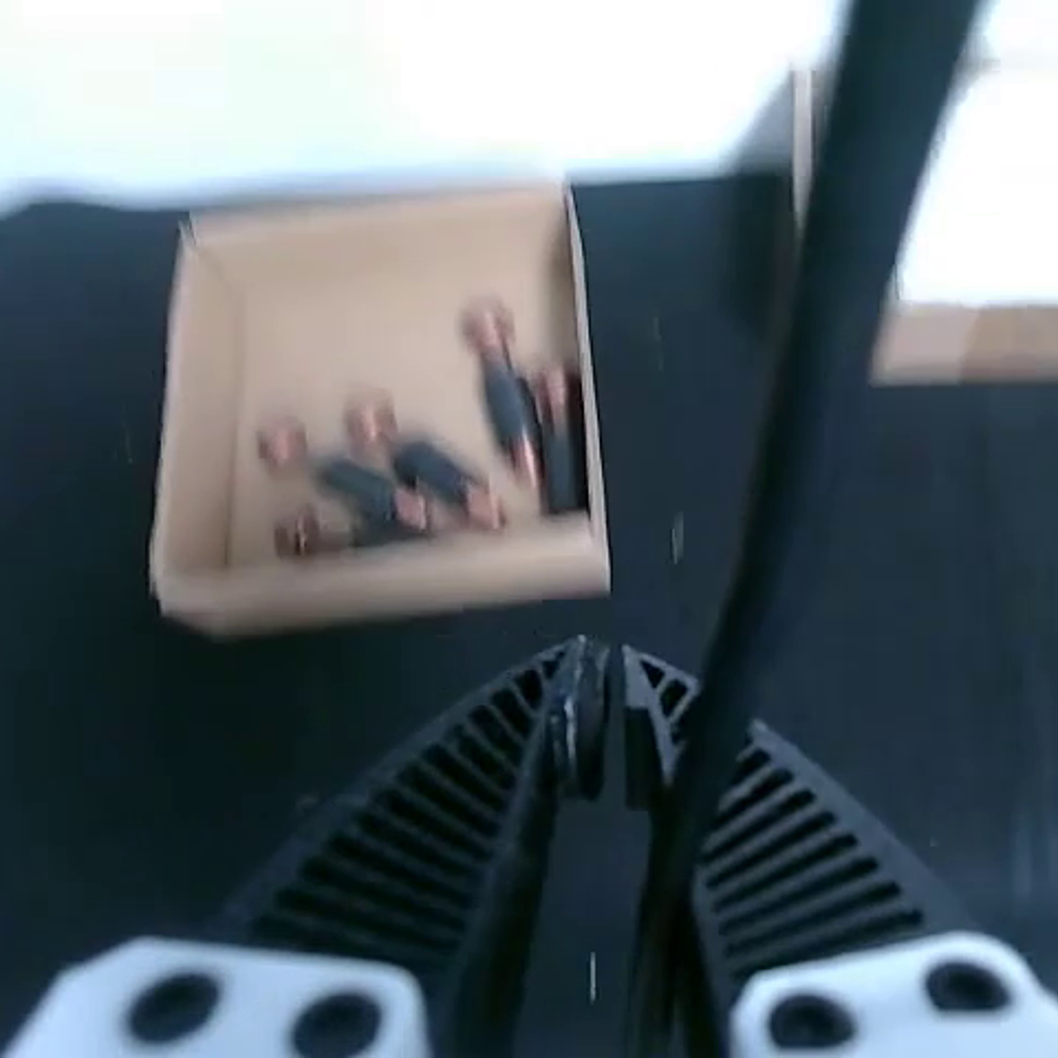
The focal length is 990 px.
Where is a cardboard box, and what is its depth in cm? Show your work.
Location: (307, 307)
Endpoints: (347, 207), (384, 615)
Size in the image = √((384 - 347)² + (615 - 207)²) = 410 px
Actual size ≈ 16.8 cm
Distance from the camera = focal length · actual size / size in the image = 990 · 16.8 / 410 = 40.6 cm
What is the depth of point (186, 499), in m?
0.37
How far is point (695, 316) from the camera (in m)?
0.42
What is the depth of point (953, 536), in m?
0.37
